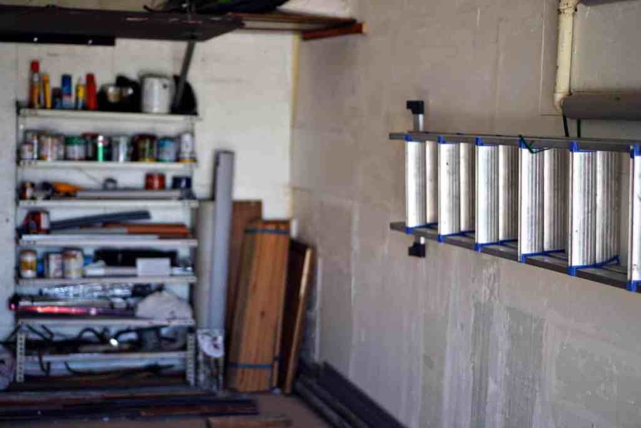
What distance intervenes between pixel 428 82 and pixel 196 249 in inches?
91.8

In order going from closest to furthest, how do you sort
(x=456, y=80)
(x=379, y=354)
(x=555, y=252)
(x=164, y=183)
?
(x=555, y=252), (x=456, y=80), (x=379, y=354), (x=164, y=183)

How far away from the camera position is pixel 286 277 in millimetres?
5551

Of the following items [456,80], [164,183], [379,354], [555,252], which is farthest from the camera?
[164,183]

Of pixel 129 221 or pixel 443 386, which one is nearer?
pixel 443 386

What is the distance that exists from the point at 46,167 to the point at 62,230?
0.41 m

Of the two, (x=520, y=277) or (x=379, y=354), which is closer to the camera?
(x=520, y=277)

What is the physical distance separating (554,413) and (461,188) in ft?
2.80

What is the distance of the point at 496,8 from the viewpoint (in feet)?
10.7

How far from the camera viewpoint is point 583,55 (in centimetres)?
271

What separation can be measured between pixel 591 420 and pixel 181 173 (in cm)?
357

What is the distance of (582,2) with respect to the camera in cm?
268

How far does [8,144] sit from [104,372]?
1561 millimetres

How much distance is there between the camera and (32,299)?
5.34 meters

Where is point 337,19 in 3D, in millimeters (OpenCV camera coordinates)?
(93, -1047, 4629)

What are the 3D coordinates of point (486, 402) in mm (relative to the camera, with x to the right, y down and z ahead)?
(644, 733, 3348)

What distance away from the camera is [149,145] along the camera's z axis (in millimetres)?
5414

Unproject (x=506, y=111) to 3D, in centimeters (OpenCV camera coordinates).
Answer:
(69, -38, 318)

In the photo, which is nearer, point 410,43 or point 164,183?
point 410,43

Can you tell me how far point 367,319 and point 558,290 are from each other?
6.02 feet

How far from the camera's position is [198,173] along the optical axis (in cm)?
574

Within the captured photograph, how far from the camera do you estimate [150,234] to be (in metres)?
5.42

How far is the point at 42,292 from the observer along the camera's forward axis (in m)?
5.48
